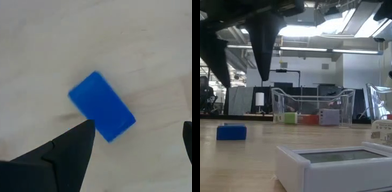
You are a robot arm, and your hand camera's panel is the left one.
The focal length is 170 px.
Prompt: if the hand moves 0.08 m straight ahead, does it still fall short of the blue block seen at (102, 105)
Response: Nope

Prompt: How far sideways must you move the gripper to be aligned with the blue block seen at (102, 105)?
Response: 0.029 m to the left

